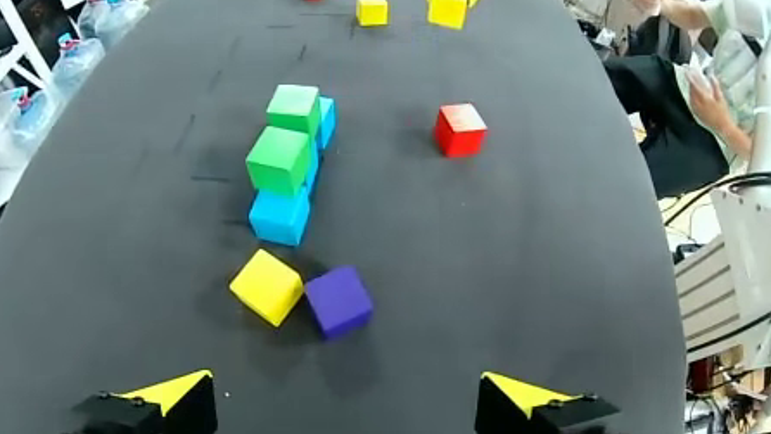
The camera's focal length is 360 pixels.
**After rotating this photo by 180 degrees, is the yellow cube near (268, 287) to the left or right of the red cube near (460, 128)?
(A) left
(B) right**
B

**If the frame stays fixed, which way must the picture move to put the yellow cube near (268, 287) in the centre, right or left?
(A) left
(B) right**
B

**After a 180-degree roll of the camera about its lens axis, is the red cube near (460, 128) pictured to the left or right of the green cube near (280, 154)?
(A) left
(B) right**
A

